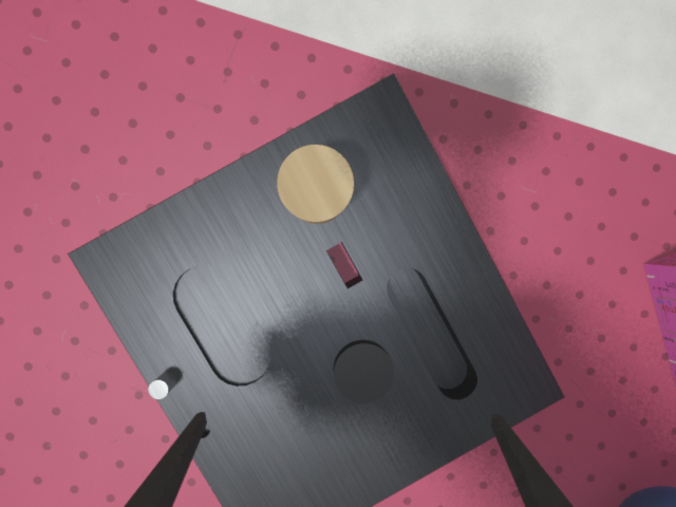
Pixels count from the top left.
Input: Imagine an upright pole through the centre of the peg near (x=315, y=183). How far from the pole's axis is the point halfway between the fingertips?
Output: 8.1 centimeters
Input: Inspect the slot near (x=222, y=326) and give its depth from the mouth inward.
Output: 0.3 centimeters
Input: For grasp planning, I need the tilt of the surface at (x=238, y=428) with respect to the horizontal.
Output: 0°
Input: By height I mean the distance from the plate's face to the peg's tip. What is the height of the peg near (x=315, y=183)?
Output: 4.2 centimeters
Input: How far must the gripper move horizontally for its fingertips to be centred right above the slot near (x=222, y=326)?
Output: 6.0 centimeters
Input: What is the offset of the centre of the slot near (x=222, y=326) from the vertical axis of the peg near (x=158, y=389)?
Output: 3.7 centimeters
